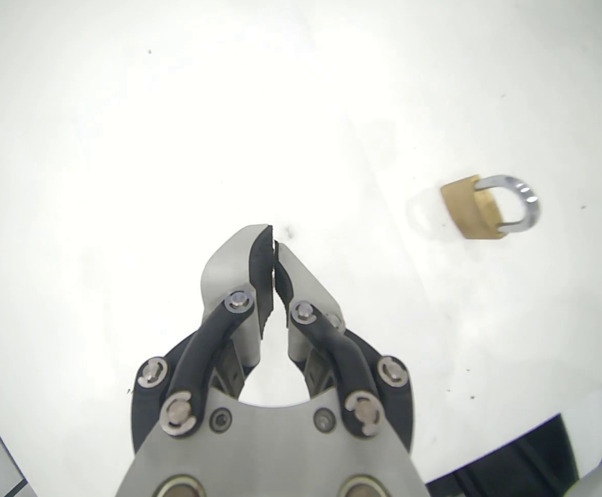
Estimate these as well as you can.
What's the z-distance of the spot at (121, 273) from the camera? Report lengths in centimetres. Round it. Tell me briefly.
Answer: Somewhere near 19 centimeters.
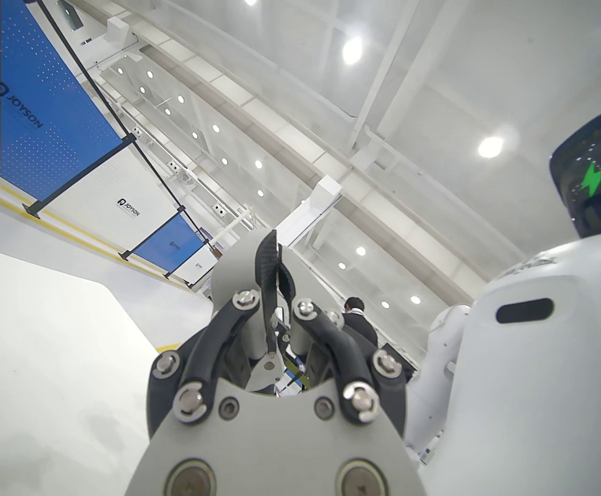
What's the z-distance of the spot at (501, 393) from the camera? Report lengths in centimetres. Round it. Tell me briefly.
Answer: Somewhere near 22 centimeters.
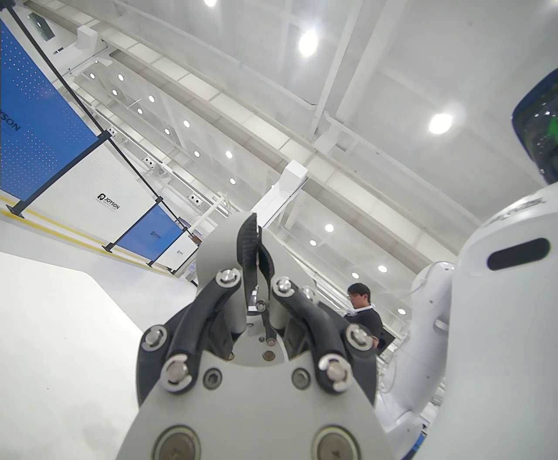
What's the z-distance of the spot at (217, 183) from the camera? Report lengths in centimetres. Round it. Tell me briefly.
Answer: Somewhere near 700 centimeters.
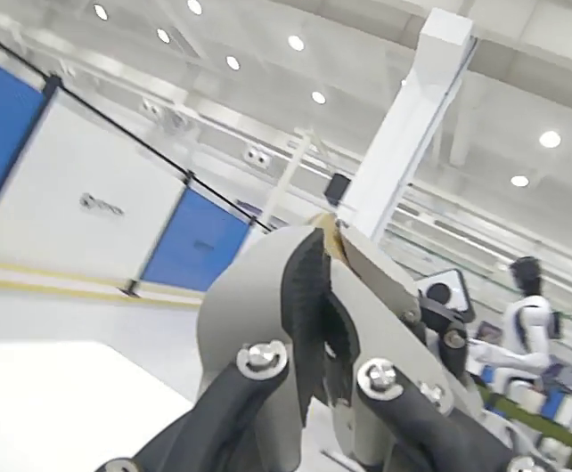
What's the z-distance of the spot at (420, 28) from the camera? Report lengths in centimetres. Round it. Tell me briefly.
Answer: Somewhere near 486 centimeters.
